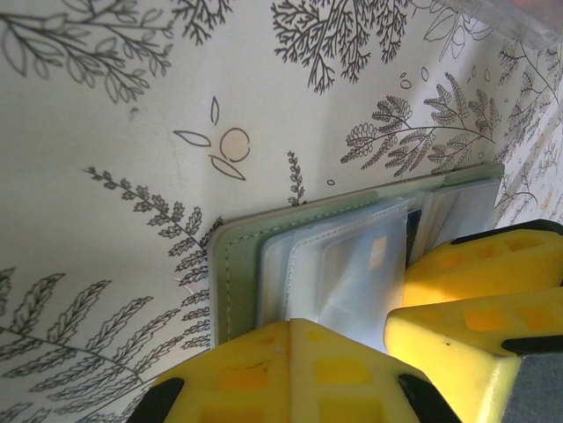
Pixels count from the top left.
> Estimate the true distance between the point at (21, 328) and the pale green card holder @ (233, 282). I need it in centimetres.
Around 4.0 centimetres.
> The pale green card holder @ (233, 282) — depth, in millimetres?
It's 81 millimetres away.
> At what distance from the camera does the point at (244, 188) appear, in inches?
Roughly 3.1 inches from the viewpoint.
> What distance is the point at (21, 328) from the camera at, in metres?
0.057 metres, roughly.
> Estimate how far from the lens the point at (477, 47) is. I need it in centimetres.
Around 12.4 centimetres.
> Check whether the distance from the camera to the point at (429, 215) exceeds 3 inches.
yes
